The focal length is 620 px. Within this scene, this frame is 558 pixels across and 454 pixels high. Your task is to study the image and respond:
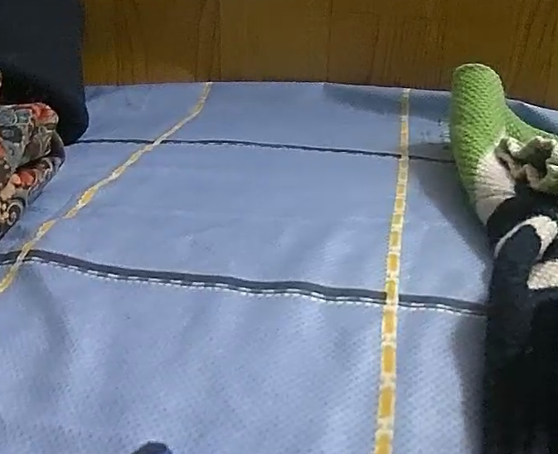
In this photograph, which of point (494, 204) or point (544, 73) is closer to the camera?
point (494, 204)

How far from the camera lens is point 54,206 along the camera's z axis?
0.289 m

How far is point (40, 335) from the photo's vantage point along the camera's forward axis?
0.644 ft

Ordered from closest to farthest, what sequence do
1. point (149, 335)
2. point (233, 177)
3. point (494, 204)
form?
1. point (149, 335)
2. point (494, 204)
3. point (233, 177)

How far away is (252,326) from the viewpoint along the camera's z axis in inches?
7.93

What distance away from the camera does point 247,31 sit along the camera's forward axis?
45.5 cm

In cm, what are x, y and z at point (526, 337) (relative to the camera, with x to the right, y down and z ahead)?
(7.1, 3.1, 16.4)

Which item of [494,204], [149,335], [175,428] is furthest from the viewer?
[494,204]

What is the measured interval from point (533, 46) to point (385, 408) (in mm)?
362

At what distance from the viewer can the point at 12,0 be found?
0.388m

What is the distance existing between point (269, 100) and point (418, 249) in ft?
0.743

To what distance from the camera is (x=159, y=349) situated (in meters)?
0.190

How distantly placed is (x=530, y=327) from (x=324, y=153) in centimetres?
20.1

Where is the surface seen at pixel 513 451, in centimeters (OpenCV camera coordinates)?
(5.7, 5.5, 13.6)

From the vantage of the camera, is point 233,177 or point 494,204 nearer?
point 494,204

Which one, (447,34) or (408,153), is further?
(447,34)

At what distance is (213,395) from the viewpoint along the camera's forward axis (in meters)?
0.173

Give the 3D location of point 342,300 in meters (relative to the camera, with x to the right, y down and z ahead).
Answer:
(0.022, 0.026, 0.214)

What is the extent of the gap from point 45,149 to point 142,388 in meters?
0.152

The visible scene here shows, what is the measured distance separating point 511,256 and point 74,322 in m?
0.155

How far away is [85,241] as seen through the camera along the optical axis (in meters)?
0.254

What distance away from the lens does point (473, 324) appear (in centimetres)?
20.1

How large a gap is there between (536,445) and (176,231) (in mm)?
173
